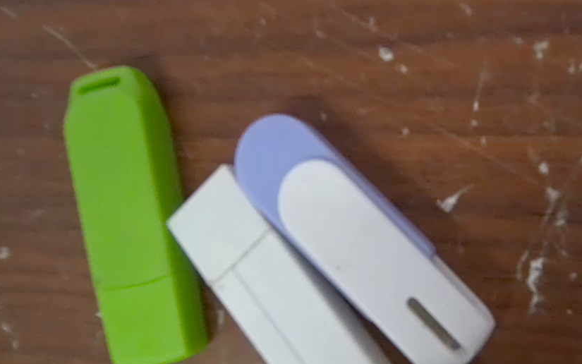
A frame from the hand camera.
1. Which sits closer to the camera, pixel (350, 117) or pixel (101, 38), in this frame?
Pixel (350, 117)
2. Is pixel (276, 209) nearer to the point the photo was taken from than pixel (175, 67)? Write 1 for yes and 0 for no.
1
3. What depth would a depth sensor at the camera report for pixel (231, 227)? Measure in cm.
10.6 cm
4. From where this photo was taken, how far away is pixel (198, 310)? Measure in cm.
11.5 cm
5. Please tell me the depth of pixel (235, 349) as seen from the camera. Measure in cm.
11.3 cm
